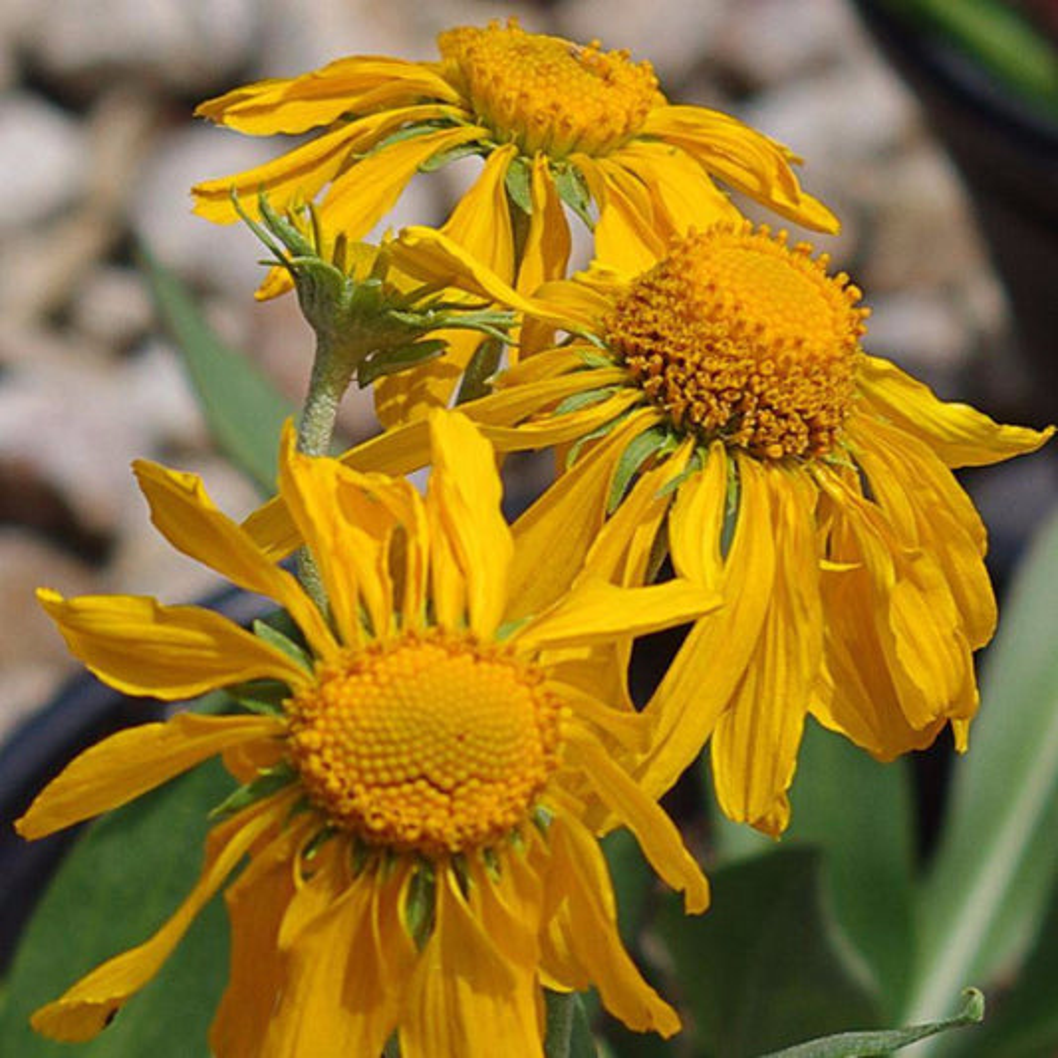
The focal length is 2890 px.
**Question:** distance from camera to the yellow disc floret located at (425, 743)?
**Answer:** Somewhere near 216 millimetres.

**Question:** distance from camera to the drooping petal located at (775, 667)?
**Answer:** Somewhere near 232 millimetres.

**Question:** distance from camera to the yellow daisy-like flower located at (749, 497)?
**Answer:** Somewhere near 244 millimetres.

